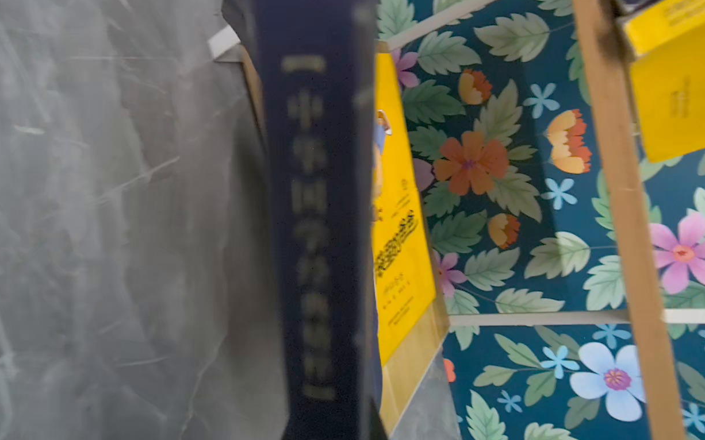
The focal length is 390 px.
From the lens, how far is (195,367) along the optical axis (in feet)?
0.705

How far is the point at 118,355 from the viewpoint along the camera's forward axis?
7.13 inches

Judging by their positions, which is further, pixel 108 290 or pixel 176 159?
pixel 176 159

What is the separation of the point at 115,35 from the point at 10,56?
0.051m

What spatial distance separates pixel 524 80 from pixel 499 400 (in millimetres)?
373

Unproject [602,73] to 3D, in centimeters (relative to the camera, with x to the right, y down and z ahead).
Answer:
(9.3, -5.2, 14.8)

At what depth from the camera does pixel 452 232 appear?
0.494 m

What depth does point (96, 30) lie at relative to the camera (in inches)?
7.23

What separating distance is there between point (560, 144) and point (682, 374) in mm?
251

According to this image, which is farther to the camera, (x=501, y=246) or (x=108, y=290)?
(x=501, y=246)

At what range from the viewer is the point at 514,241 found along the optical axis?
0.464m

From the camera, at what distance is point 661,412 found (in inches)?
6.79

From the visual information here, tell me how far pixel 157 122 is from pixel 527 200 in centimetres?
38.6

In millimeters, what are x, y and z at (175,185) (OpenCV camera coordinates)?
(-101, -19, 214)

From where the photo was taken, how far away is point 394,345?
0.989ft

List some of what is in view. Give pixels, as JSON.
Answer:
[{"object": "navy book", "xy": [313, 219]}]

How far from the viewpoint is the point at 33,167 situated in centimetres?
15.7

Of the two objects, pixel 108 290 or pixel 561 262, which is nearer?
pixel 108 290
